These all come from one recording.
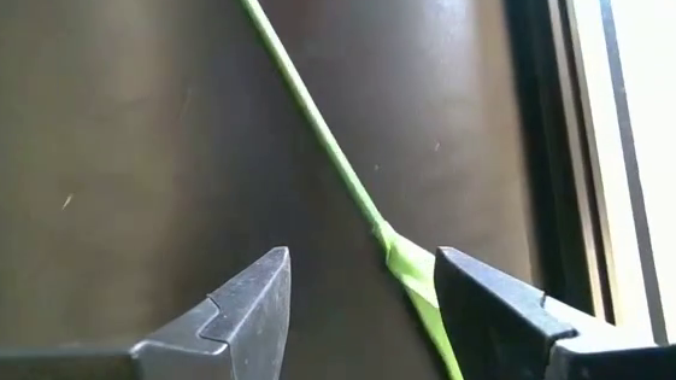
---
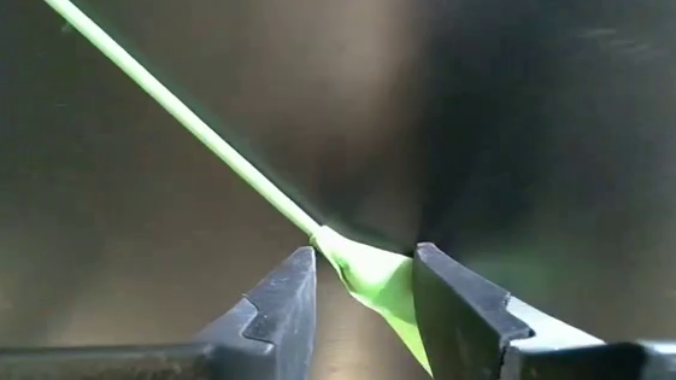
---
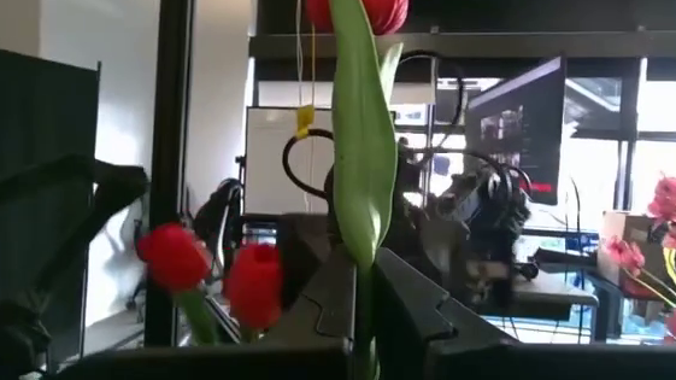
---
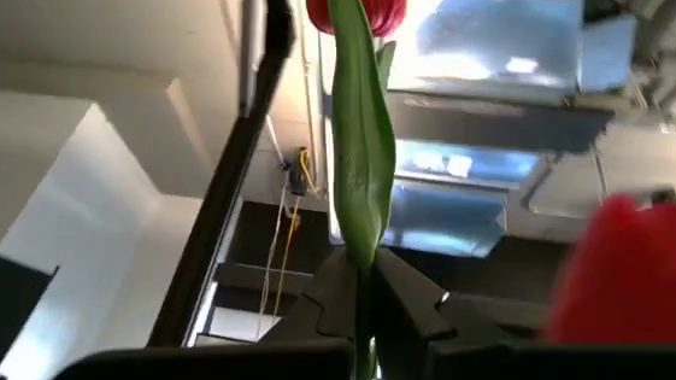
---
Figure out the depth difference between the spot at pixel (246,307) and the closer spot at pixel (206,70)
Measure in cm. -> 96.7 cm.
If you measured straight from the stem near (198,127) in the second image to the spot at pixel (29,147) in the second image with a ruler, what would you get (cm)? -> 6.4 cm.
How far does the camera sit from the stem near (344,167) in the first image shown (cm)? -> 17.9 cm.
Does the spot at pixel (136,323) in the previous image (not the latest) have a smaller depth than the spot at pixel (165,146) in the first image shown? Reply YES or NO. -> NO.
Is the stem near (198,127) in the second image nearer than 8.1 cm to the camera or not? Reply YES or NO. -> NO.
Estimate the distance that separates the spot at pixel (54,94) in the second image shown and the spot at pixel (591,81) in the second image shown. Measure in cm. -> 14.0 cm.
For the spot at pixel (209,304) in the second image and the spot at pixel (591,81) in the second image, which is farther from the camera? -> The spot at pixel (209,304) in the second image.
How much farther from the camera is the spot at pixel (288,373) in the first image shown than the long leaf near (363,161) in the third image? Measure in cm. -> 6.0 cm.
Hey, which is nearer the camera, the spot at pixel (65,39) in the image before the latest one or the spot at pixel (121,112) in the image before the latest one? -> The spot at pixel (65,39) in the image before the latest one.
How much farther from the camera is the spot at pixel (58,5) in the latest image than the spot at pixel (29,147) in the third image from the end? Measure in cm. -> 167.3 cm.
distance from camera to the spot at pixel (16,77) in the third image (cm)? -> 183.9 cm.
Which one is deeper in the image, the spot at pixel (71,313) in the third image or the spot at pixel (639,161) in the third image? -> The spot at pixel (639,161) in the third image.
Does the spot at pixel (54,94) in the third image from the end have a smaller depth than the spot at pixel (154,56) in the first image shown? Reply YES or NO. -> YES.
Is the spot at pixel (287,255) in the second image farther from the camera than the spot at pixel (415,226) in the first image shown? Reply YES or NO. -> NO.
